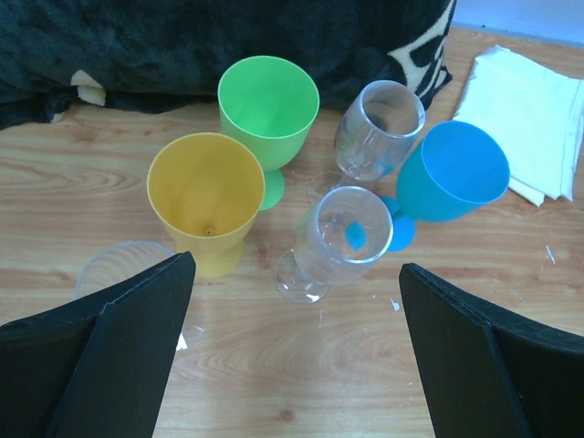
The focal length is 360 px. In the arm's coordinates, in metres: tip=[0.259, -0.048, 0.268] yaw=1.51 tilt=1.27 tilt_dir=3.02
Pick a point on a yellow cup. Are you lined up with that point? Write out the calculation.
Yellow cup: pixel (205, 184)
Where the gripper would land if it went straight down: (254, 328)
Error right in the image ≈ -0.058 m
Error up in the image ≈ 0.114 m
Image right, in the arm's axes = (cos(yaw), sin(yaw)) = (cos(1.51), sin(1.51)) = (0.061, 0.998)
Image up, in the arm's axes = (-sin(yaw), cos(yaw)) = (-0.998, 0.061)
Move = error right · image right + error up · image up = -0.058 · (0.061, 0.998) + 0.114 · (-0.998, 0.061) = (-0.117, -0.051) m
Target = tip + move = (0.259, -0.048) + (-0.117, -0.051) = (0.142, -0.099) m
Length of the move = √((-0.117)² + (-0.051)²) = 0.128 m
Lined up (within 0.02 m)? 0.128 ≥ 0.02, so no
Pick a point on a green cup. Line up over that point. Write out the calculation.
Green cup: pixel (268, 96)
Where the gripper would land if it went straight down: (254, 328)
Error right in the image ≈ -0.008 m (measured parallel to the ground, though from here the point appears right of the landing spot)
Error up in the image ≈ 0.202 m
Image right, in the arm's axes = (cos(yaw), sin(yaw)) = (cos(1.51), sin(1.51)) = (0.061, 0.998)
Image up, in the arm's axes = (-sin(yaw), cos(yaw)) = (-0.998, 0.061)
Move = error right · image right + error up · image up = -0.008 · (0.061, 0.998) + 0.202 · (-0.998, 0.061) = (-0.202, 0.004) m
Target = tip + move = (0.259, -0.048) + (-0.202, 0.004) = (0.057, -0.044) m
Length of the move = √((-0.202)² + 0.004²) = 0.202 m
Lined up before the move (within 0.02 m)? 0.202 ≥ 0.02, so no
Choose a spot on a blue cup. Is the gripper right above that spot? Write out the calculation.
Blue cup: pixel (454, 173)
Where the gripper would land if it went straight down: (254, 328)
Error right in the image ≈ 0.181 m
Error up in the image ≈ 0.143 m
Image right, in the arm's axes = (cos(yaw), sin(yaw)) = (cos(1.51), sin(1.51)) = (0.061, 0.998)
Image up, in the arm's axes = (-sin(yaw), cos(yaw)) = (-0.998, 0.061)
Move = error right · image right + error up · image up = 0.181 · (0.061, 0.998) + 0.143 · (-0.998, 0.061) = (-0.132, 0.189) m
Target = tip + move = (0.259, -0.048) + (-0.132, 0.189) = (0.127, 0.141) m
Length of the move = √((-0.132)² + 0.189²) = 0.231 m
Lined up (within 0.02 m)? 0.231 ≥ 0.02, so no
